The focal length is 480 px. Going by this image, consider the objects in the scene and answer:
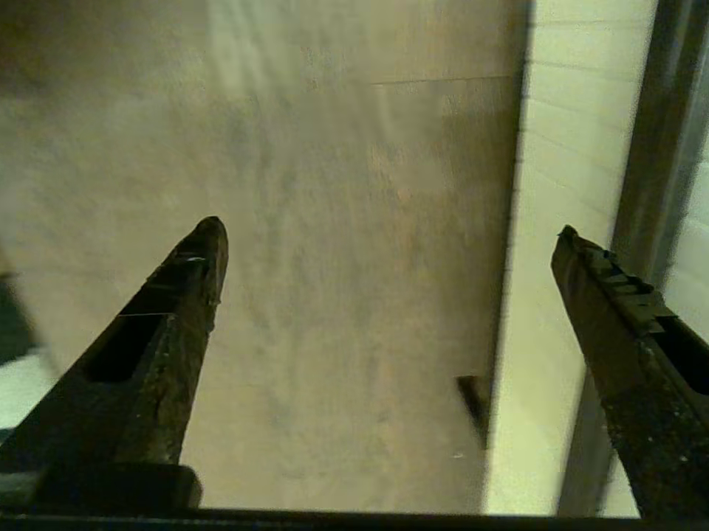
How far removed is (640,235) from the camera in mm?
199

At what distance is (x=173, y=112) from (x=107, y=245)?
0.14 metres

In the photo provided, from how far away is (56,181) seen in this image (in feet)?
1.36

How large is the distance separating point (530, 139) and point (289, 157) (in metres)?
0.21

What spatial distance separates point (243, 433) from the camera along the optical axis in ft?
1.88

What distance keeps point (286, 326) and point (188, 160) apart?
0.657 ft

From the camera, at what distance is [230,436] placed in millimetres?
573

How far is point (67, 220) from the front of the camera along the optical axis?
1.416 feet

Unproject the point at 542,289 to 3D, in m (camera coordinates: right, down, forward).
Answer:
(0.130, 0.017, 0.330)

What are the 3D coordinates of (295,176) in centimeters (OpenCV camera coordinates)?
(-5.6, -8.4, 44.5)

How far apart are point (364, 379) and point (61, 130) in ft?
1.32

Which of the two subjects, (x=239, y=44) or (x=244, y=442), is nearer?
(x=239, y=44)

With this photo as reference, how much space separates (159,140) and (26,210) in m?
0.14

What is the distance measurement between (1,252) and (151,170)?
16.3cm

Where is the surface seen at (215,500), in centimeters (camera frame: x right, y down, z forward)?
(-18.3, 30.8, 61.3)

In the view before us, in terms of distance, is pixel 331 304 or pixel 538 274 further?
pixel 331 304

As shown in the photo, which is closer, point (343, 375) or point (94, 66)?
point (94, 66)

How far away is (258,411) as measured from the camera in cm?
56.3

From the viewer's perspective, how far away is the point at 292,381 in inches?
21.69

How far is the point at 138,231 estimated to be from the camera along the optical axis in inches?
17.56

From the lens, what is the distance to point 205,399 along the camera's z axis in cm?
54.1
